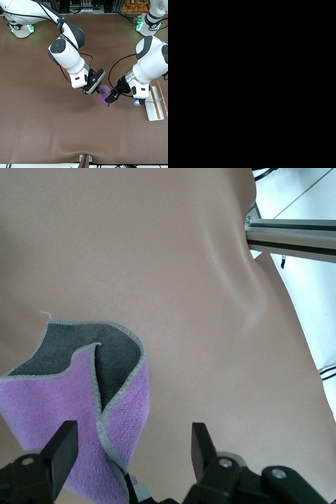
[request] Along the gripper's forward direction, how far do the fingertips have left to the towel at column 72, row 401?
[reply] 1.9 cm
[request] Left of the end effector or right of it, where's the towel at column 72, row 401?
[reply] left
